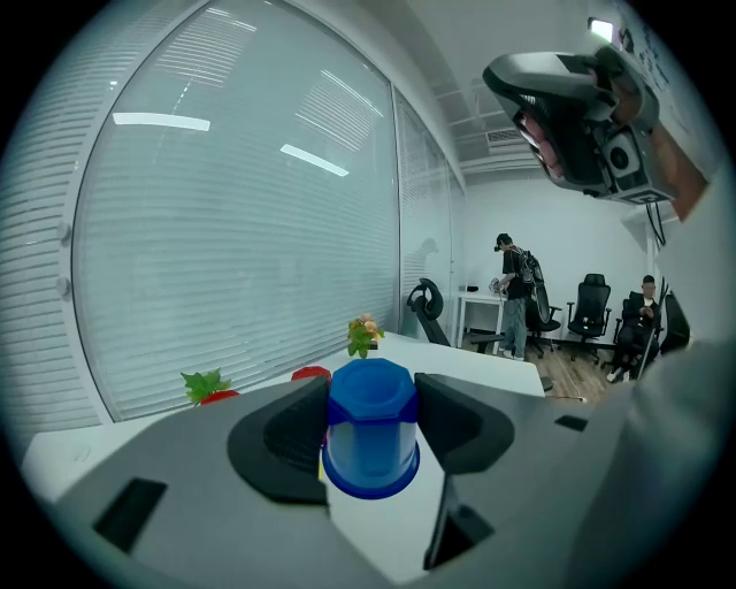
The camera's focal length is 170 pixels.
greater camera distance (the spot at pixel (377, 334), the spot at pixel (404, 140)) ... the spot at pixel (404, 140)
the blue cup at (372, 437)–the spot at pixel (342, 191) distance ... 0.629 m
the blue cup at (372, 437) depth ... 0.065 m
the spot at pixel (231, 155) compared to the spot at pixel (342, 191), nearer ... the spot at pixel (231, 155)
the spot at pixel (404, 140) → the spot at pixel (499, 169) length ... 2.234 m
